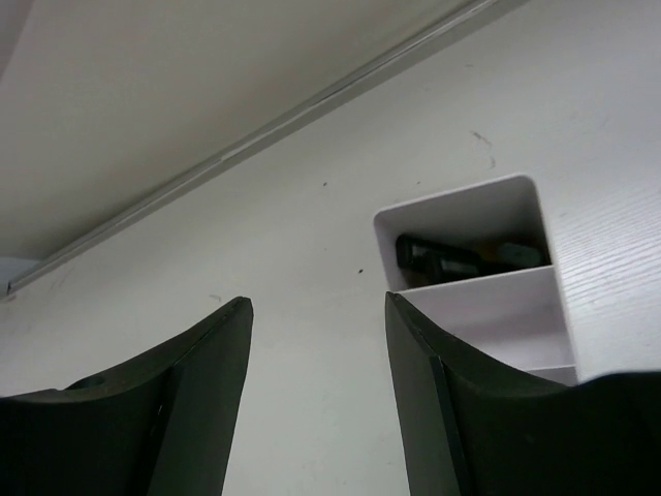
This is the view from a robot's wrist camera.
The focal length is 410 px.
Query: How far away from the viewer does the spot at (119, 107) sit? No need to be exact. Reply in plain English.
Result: The distance from the camera to the spot at (119, 107) is 46 centimeters.
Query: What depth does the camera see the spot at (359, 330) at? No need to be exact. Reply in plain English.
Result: The z-distance from the camera to the spot at (359, 330) is 38 centimeters.
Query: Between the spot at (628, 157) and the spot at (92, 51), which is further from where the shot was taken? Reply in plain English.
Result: Between the spot at (92, 51) and the spot at (628, 157), the greater distance from the camera belongs to the spot at (92, 51).
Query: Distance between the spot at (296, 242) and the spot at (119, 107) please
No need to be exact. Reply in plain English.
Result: The segment joining the spot at (296, 242) and the spot at (119, 107) has a length of 25 centimeters.
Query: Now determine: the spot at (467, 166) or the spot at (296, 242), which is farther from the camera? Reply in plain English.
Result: Of the spot at (467, 166) and the spot at (296, 242), the one with the larger depth is the spot at (296, 242).
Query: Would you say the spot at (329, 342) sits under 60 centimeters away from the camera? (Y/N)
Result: Y
